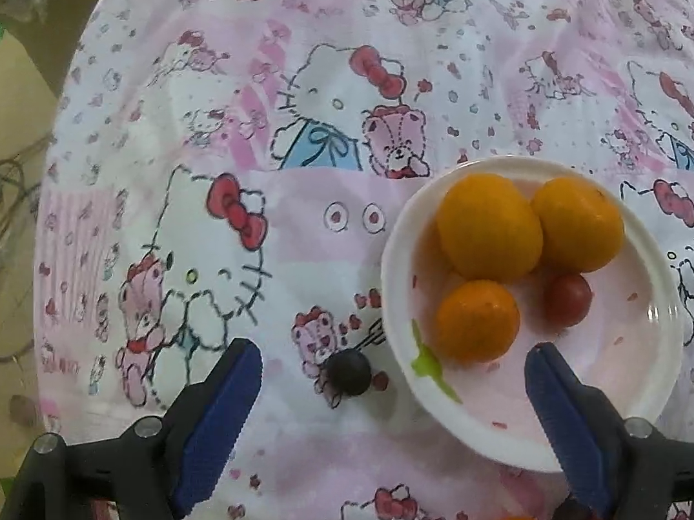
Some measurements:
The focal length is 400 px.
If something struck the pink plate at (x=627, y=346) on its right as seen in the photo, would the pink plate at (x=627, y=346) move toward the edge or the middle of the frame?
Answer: the middle
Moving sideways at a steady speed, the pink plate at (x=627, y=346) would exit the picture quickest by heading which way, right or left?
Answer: right
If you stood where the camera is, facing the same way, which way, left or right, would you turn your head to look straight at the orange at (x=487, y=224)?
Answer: right
